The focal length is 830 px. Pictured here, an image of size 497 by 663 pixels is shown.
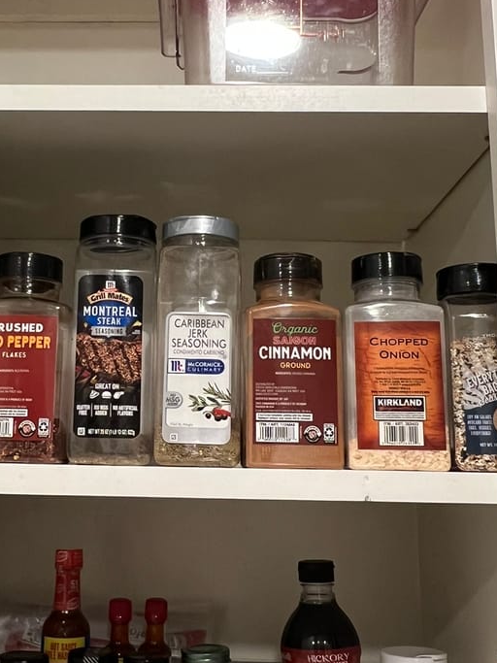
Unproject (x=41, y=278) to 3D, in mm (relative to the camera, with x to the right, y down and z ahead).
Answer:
(-211, -54, 823)

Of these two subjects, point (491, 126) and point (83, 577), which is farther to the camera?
point (83, 577)

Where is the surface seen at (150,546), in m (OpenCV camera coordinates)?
(-0.14, 0.30, 1.14)

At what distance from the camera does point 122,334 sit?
2.58 feet

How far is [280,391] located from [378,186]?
1.19ft

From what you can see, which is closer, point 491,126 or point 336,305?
point 491,126

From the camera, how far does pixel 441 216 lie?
1087mm

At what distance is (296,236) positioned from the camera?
1.21m

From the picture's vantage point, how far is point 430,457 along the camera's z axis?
0.76 m

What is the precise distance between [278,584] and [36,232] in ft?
1.97

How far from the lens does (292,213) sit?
1.10 m

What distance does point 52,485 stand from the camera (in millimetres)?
716

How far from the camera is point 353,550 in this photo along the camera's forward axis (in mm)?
1164

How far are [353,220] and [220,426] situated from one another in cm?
49

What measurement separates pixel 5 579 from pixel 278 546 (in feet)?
1.24

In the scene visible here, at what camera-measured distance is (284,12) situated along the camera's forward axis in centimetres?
86

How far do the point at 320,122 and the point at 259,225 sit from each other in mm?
343

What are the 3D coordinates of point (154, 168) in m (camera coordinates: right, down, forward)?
(-0.11, -0.19, 0.94)

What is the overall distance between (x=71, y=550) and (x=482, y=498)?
0.48m

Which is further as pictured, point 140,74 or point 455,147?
point 140,74

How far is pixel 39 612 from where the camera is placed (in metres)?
1.05
